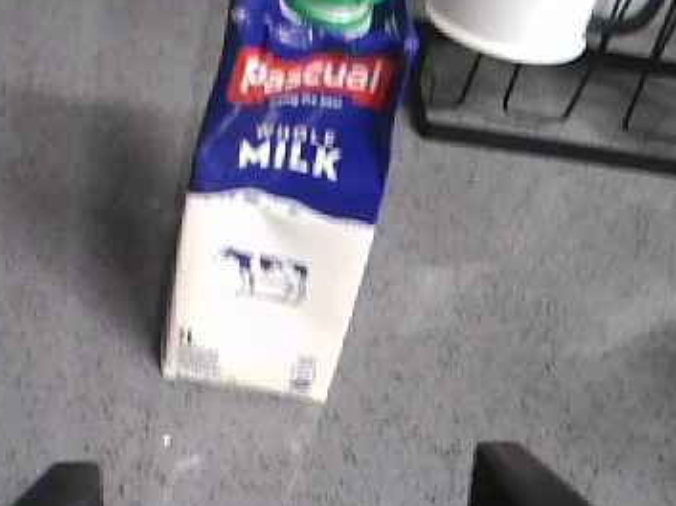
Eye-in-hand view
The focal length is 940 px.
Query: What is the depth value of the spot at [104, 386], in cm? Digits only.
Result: 40.3
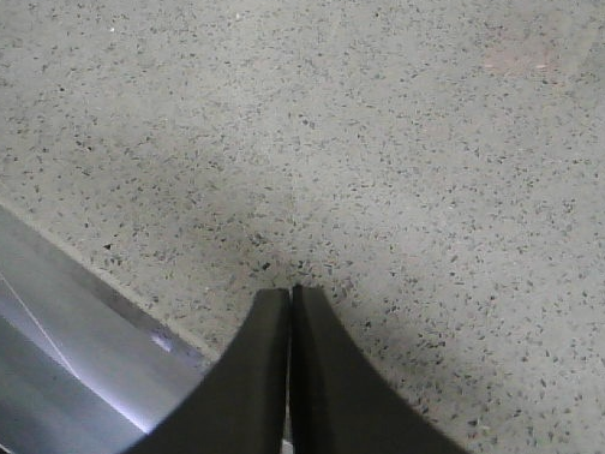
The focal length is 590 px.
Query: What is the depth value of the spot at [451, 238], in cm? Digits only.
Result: 26.2
